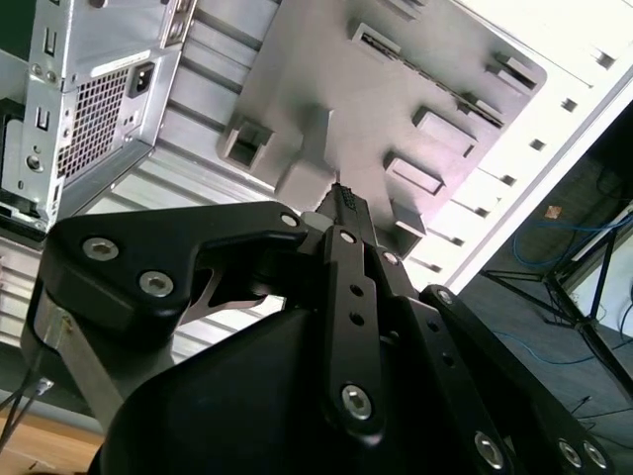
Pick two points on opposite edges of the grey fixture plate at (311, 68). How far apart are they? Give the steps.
Real span ≈ 21.5 cm
Edges: (261, 50), (488, 149)
Span in the image = sqrt((488 - 261)^2 + (149 - 50)^2) = 248 px
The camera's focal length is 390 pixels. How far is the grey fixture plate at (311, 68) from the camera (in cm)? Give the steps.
Distance = focal length * real span / span in the image = 390 * 21.5 / 248 = 33.8 cm
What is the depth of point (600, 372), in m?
1.717
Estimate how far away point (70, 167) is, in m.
0.254
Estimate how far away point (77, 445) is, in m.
0.842
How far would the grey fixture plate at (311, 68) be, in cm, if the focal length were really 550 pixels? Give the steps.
Distance = focal length * real span / span in the image = 550 * 21.5 / 248 = 47.7 cm
